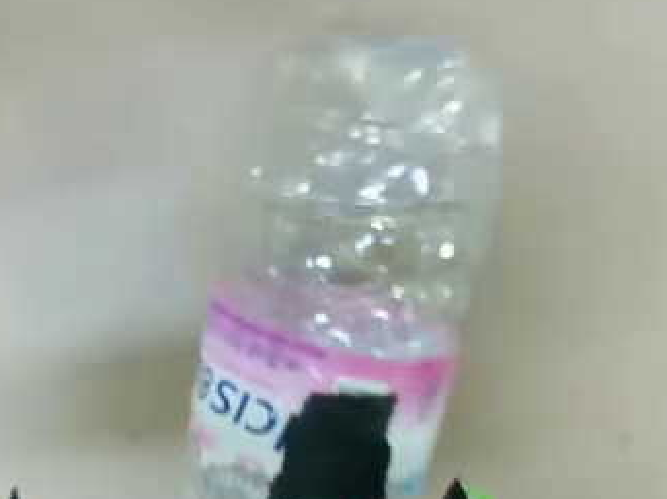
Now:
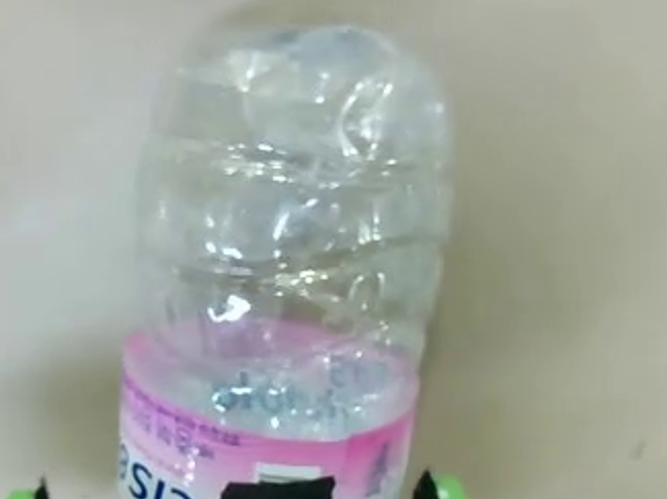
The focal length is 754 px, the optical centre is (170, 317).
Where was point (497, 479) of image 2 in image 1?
[499, 458]
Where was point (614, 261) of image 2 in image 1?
[610, 273]
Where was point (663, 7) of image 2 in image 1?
[664, 62]
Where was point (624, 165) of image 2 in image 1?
[623, 191]
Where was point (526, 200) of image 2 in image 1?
[540, 213]
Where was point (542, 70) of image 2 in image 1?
[561, 106]
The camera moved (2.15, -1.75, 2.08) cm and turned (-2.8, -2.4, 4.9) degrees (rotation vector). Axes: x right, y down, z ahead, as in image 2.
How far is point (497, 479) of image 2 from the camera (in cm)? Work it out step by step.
In image 1: (499, 458)
Lens distortion: too large to triangulate
Depth ~ 16.5 cm
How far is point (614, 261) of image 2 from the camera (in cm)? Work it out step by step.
In image 1: (610, 273)
Lens distortion: too large to triangulate
Depth ~ 14.6 cm
